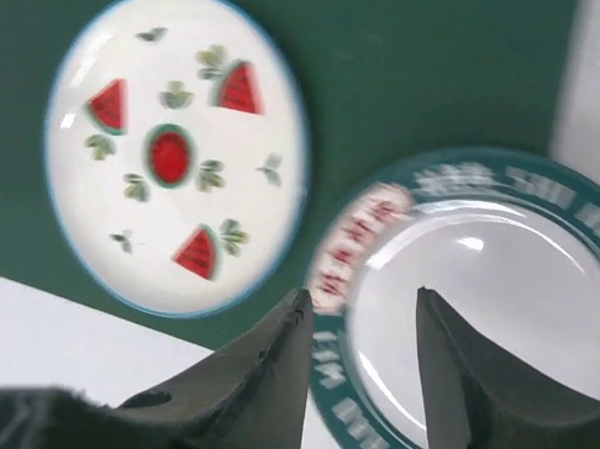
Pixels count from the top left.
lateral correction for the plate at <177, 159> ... Left.
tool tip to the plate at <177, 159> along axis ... 17.5 cm.
